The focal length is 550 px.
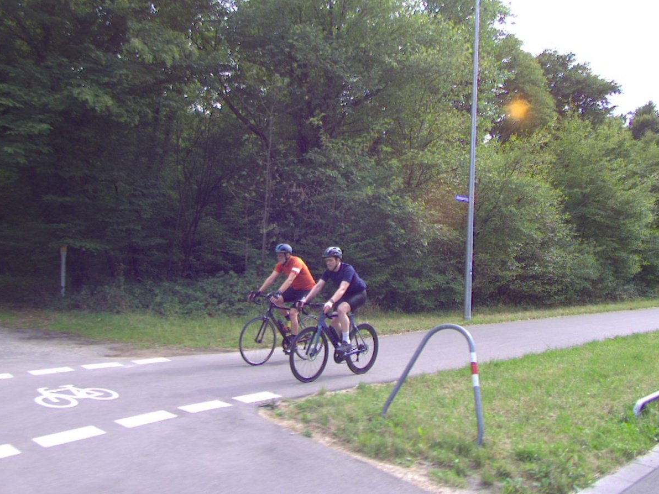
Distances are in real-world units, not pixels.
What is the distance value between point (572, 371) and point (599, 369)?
0.45 m

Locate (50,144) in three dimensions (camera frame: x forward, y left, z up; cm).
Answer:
(1408, 743, 264)

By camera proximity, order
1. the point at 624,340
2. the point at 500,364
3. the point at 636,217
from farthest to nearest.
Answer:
1. the point at 636,217
2. the point at 624,340
3. the point at 500,364

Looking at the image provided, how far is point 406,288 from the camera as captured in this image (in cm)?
1524

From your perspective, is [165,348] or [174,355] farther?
[165,348]

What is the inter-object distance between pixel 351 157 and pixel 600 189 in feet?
54.4

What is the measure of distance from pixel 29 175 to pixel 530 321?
48.6ft

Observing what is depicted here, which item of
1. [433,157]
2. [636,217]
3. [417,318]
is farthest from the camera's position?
[636,217]

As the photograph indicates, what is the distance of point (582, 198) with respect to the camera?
2663cm

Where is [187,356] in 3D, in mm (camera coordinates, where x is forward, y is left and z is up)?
(7834, 2088, -1549)

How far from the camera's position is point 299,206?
56.5 ft

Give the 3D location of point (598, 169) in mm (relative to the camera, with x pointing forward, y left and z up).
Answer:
(24245, -11091, 3075)

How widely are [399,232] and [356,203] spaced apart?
1.58 meters

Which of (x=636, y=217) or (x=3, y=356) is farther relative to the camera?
(x=636, y=217)

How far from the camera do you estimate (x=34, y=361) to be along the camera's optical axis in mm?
6983

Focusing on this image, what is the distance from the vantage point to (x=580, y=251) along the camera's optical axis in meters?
19.9

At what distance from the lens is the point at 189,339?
9.61m

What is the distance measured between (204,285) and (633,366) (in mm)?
8758

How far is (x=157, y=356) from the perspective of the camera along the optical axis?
7764 millimetres

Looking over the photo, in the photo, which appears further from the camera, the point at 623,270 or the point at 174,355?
the point at 623,270

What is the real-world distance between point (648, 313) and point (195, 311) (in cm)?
1572

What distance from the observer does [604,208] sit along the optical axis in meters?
23.3

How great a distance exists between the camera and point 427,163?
15.5 meters
